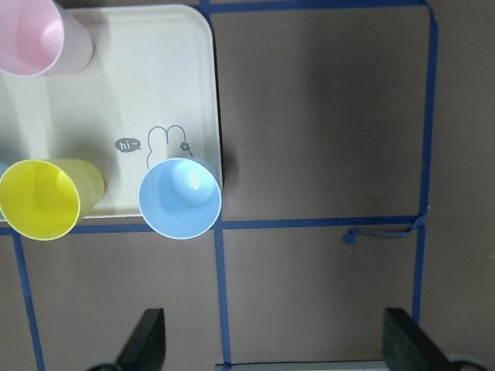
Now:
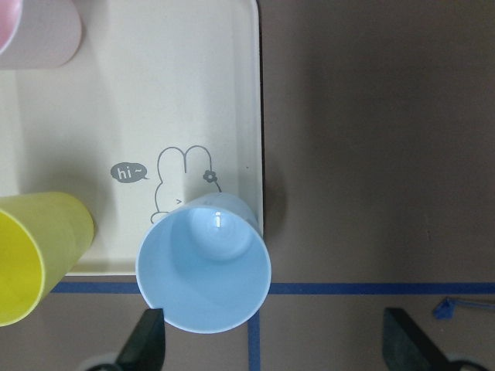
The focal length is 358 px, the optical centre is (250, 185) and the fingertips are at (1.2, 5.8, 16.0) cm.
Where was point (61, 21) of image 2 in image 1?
[82, 43]
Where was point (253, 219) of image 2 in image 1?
[214, 171]
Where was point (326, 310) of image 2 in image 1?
[270, 238]
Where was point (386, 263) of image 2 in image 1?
[308, 205]
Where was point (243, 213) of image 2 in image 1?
[206, 166]
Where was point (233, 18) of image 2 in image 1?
[195, 38]
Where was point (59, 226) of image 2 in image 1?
[85, 178]
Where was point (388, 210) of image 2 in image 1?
[308, 168]
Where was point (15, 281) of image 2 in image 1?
[54, 217]
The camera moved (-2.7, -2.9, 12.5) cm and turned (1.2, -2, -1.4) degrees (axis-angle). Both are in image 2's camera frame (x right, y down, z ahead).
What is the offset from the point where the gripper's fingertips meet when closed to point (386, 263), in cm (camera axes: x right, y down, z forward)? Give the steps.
Same point in image 1: (308, 205)
Lens distortion: small
With the camera's turn undone = (308, 205) rotated by (-1.2, 2, 1.4) degrees = (320, 214)
Disparity in x = 320 − 386 = -66 px
Pixels from centre = 320 − 250 = 70 px
Depth = (focal length × move right − pixels from centre × move ahead) / disparity = (358 × (-2.7) − 70 × 12.5) / (-66) = (-966.6 − 875) / (-66) = -1841.6 / (-66) = 27.9 cm
Right of the camera = (x − centre x) × depth / focal length = (386 − 250) × 27.9 / 358 = 10.6 cm
Down from the camera = (y − centre y) × depth / focal length = (263 − 185) × 27.9 / 358 = 6.1 cm
From the fingertips = (right, down, depth) − fingertips = (10.6, 6.1, 27.9) − (1.2, 5.8, 16.0) = (9.4, 0.3, 11.9) cm
Between the fingers? no
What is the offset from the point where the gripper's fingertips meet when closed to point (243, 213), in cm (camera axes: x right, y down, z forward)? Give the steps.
Same point in image 1: (206, 166)
Lens distortion: small
With the camera's turn undone = (206, 166) rotated by (-1.2, 2, 1.4) degrees = (219, 173)
Disparity in y = 173 − 213 = -40 px
Pixels from centre = 173 − 185 = -12 px
Depth = (focal length × move down − pixels from centre × move ahead) / disparity = (358 × (-2.9) − (-12) × 12.5) / (-40) = (-1038.2 − (-150)) / (-40) = -888.2 / (-40) = 22.2 cm
Right of the camera = (x − centre x) × depth / focal length = (243 − 250) × 22.2 / 358 = -0.4 cm
Down from the camera = (y − centre y) × depth / focal length = (213 − 185) × 22.2 / 358 = 1.7 cm
From the fingertips = (right, down, depth) − fingertips = (-0.4, 1.7, 22.2) − (1.2, 5.8, 16.0) = (-1.6, -4.1, 6.2) cm
Between the fingers? no
